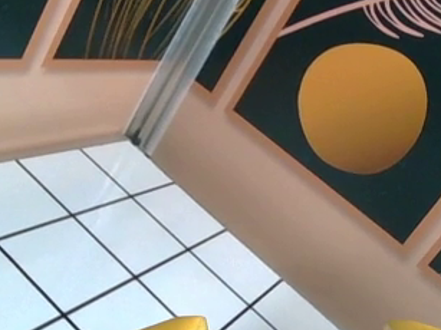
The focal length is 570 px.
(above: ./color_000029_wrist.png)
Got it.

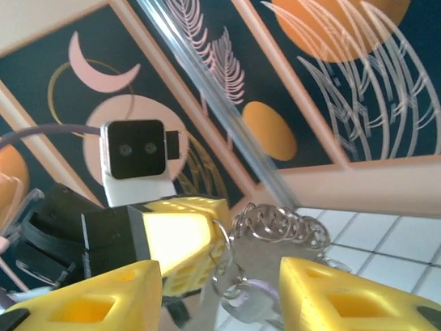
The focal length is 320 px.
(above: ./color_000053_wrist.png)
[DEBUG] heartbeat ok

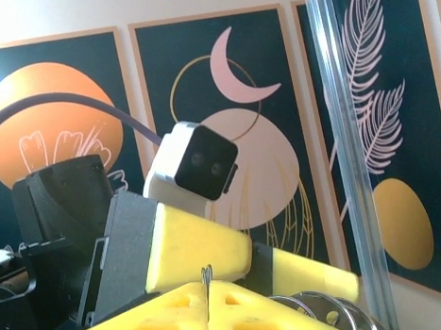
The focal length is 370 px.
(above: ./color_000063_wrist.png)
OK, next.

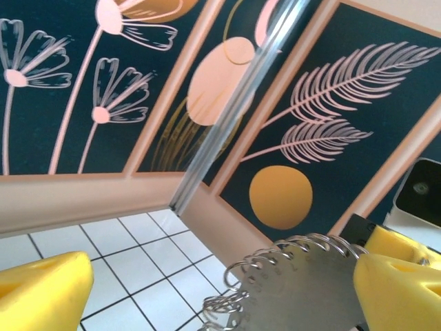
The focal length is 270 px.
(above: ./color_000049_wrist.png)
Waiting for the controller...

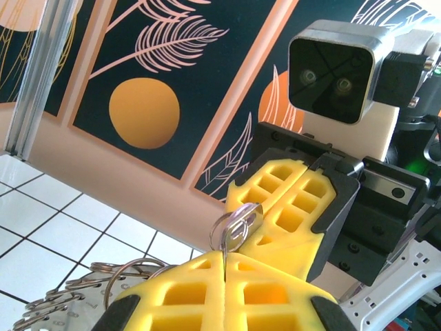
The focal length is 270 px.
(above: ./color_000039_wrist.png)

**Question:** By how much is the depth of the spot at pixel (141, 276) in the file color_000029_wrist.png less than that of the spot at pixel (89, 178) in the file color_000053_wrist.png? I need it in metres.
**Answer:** 0.11

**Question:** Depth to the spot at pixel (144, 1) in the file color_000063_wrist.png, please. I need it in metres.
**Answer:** 0.74

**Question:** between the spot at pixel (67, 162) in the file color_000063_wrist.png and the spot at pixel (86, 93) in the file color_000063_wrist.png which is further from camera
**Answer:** spot at pixel (86, 93) in the file color_000063_wrist.png

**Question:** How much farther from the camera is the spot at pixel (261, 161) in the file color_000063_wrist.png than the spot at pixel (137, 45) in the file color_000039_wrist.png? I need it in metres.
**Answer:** 0.17

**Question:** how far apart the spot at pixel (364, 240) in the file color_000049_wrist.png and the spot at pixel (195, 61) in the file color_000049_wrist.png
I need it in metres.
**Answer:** 0.52

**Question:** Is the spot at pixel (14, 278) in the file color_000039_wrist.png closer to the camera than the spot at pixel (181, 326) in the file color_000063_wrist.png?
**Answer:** no

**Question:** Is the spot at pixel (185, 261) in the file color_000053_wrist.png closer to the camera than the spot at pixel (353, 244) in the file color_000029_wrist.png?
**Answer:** yes

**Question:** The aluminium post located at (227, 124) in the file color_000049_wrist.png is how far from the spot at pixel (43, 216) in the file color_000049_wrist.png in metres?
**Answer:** 0.52

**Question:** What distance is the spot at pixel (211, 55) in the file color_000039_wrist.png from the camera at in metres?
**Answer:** 0.63

